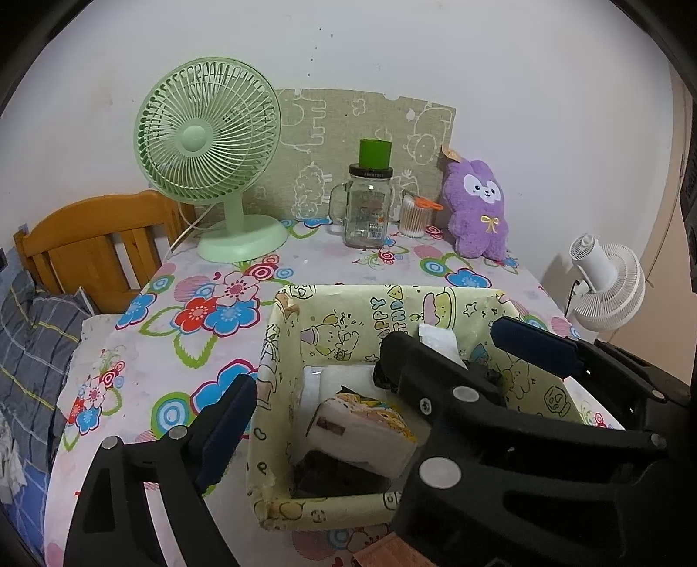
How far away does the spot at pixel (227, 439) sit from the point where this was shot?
Maybe 7.9 cm.

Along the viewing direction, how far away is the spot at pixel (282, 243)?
The spot at pixel (282, 243) sits about 45.9 cm away.

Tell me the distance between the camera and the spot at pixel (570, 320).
61.5 cm.

